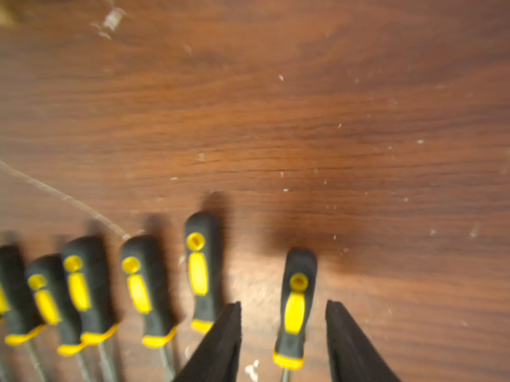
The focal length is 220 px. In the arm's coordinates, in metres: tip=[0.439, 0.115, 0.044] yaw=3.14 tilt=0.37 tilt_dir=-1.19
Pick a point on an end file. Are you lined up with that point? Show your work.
End file: at (294, 312)
Spot straight below the gripper: (285, 305)
Error right in the picture: about 0.004 m
Error up in the picture: about -0.003 m
Picture right, in the arm's axes = (cos(yaw), sin(yaw)) = (cos(3.14), sin(3.14)) = (-1.000, 0.002)
Picture up, in the arm's axes = (-sin(yaw), cos(yaw)) = (-0.002, -1.000)
Move = error right * picture right + error up * picture up = 0.004 * (-1.000, 0.002) + (-0.003) * (-0.002, -1.000) = (-0.004, 0.003) m
New position = tip + move = (0.439, 0.115) + (-0.004, 0.003) = (0.435, 0.118) m
Distance to move = sqrt((-0.004)^2 + 0.003^2) = 0.005 m
Lined up (within 0.02 m)? 0.005 < 0.02, so yes
